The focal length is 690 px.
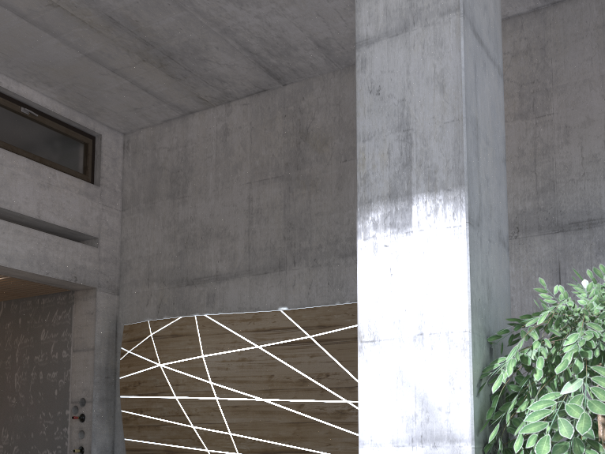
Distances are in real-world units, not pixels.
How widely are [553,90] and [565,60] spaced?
25cm

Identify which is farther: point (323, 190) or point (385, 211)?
point (323, 190)

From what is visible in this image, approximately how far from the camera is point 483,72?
2.64 m

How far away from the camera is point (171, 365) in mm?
6801

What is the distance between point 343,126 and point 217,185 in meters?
1.53

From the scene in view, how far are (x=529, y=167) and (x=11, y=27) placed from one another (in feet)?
14.9

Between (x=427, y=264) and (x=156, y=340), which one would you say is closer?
(x=427, y=264)

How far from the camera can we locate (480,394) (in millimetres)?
2176

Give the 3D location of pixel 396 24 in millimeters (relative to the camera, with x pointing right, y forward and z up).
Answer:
(335, 2616, 702)

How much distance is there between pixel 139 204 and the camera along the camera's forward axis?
8048 mm

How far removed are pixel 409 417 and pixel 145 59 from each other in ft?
18.0

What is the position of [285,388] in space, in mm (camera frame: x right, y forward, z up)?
(-162, 6333, -1490)

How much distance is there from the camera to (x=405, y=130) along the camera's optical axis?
97.8 inches

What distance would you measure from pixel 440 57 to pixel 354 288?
13.1 feet

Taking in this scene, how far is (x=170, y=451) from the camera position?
268 inches

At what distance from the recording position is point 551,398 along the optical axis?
192 cm

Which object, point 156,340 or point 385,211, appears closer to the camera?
point 385,211

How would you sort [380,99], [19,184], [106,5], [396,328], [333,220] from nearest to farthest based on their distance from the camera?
[396,328]
[380,99]
[106,5]
[333,220]
[19,184]

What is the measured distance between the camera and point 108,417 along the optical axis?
740cm

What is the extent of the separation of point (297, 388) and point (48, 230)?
10.7ft

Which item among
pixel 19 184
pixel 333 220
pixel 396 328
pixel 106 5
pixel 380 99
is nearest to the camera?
pixel 396 328

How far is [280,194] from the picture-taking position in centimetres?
703

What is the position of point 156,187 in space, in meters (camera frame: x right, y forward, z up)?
(-1.61, 7.96, 0.42)
